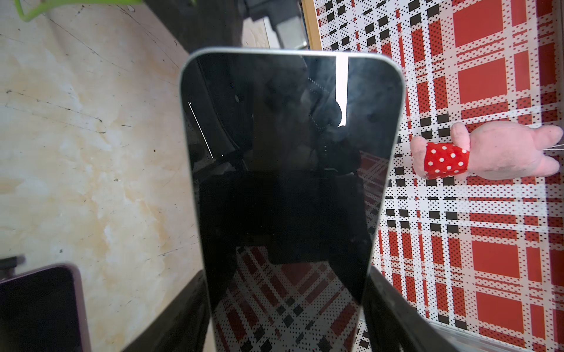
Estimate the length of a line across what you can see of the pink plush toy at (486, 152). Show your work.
Actual span: about 9.8 cm
Endpoints: (486, 123), (486, 178)
Apparent span = 178 - 123 = 55 px
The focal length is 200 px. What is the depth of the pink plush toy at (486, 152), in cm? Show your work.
Depth = focal length * actual span / apparent span = 200 * 9.8 / 55 = 35.6 cm
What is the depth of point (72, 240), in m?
0.17
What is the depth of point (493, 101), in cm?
40.6
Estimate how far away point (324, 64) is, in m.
0.07
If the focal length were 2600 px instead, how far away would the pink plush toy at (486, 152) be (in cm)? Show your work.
Depth = focal length * actual span / apparent span = 2600 * 9.8 / 55 = 463.3 cm
